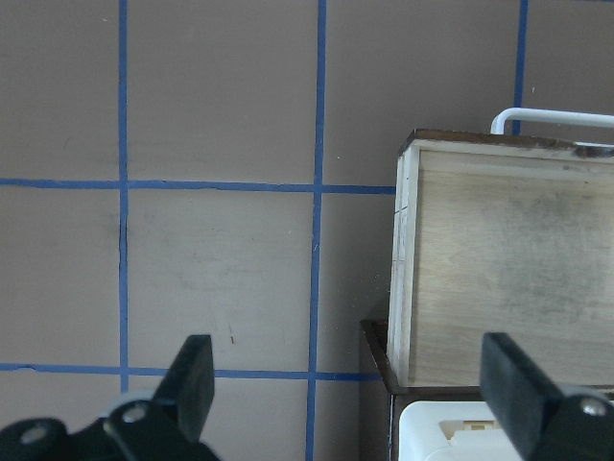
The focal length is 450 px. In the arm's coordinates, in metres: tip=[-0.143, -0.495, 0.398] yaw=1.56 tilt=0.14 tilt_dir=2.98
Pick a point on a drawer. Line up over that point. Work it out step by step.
Drawer: pixel (508, 279)
Going straight down, the gripper lands at: (325, 240)
Offset right in the picture ≈ 0.177 m
Offset up in the picture ≈ -0.031 m
Picture right, in the arm's axes = (cos(yaw), sin(yaw)) = (cos(1.56), sin(1.56)) = (0.011, 1.000)
Picture up, in the arm's axes = (-sin(yaw), cos(yaw)) = (-1.000, 0.011)
Move = offset right · picture right + offset up · picture up = 0.177 · (0.011, 1.000) + (-0.031) · (-1.000, 0.011) = (0.033, 0.177) m
Goal = tip + move = (-0.143, -0.495) + (0.033, 0.177) = (-0.110, -0.318) m
Distance to move = √(0.033² + 0.177²) = 0.180 m
Lined up to begin with (within 0.02 m)? 0.180 ≥ 0.02, so no
